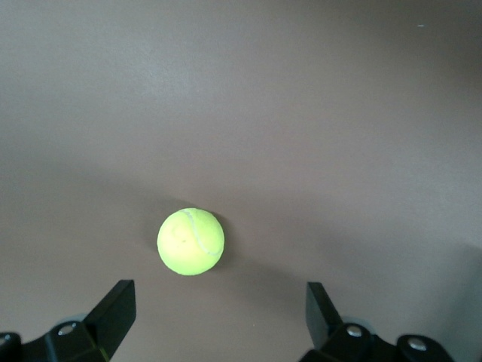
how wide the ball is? about 6.3 cm
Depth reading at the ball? about 25.6 cm
